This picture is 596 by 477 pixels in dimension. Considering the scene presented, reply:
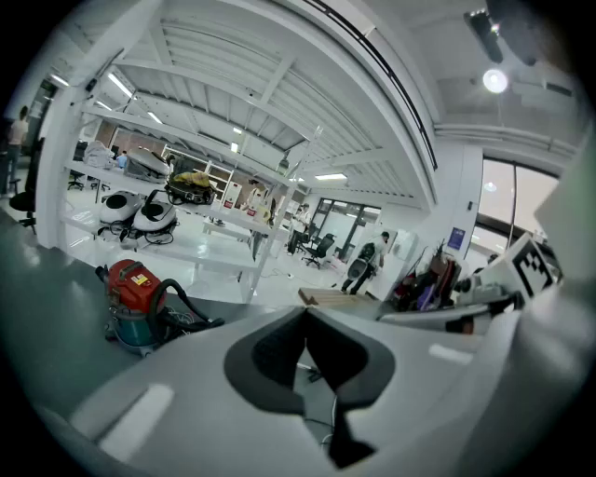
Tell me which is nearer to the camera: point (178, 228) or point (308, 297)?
point (178, 228)

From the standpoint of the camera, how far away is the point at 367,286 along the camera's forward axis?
10.197 feet

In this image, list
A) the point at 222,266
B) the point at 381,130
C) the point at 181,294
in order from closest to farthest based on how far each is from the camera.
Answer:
the point at 181,294 → the point at 222,266 → the point at 381,130

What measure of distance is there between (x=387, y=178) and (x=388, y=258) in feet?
6.246

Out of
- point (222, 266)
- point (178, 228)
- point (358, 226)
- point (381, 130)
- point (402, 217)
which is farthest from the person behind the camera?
point (358, 226)

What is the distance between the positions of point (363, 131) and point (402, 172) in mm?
1011

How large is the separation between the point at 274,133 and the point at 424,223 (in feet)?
12.040

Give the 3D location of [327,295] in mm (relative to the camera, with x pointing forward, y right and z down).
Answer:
(2282, 449, 973)

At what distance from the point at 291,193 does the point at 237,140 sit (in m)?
3.995

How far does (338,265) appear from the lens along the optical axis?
4.433 m

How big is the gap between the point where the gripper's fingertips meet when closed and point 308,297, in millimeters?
2220

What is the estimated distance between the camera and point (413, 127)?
4.132 feet

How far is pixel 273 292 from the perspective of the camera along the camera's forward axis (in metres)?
2.111

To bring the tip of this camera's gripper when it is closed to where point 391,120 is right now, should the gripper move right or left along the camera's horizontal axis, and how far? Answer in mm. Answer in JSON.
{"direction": "right", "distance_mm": 1072}

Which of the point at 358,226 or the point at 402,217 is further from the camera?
the point at 358,226

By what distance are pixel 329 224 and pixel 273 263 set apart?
2.982m

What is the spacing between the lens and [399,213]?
335.1 centimetres

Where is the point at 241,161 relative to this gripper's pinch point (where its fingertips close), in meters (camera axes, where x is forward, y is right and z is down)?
(0.738, -0.414, -0.584)

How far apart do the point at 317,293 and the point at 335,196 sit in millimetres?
4202

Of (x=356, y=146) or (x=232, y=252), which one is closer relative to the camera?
(x=232, y=252)

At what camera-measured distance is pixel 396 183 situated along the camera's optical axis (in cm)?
287.0

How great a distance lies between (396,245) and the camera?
2.905 m

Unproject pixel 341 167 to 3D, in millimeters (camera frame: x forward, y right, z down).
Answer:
(3424, 1070, -1916)

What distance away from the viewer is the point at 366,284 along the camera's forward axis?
3152 millimetres

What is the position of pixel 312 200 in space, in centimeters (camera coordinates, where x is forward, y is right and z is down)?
(549.1, 45.6, -153.6)

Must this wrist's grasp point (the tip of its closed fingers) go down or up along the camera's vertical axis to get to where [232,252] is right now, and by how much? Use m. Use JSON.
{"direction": "down", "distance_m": 0.071}

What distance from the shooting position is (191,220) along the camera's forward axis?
3457 millimetres
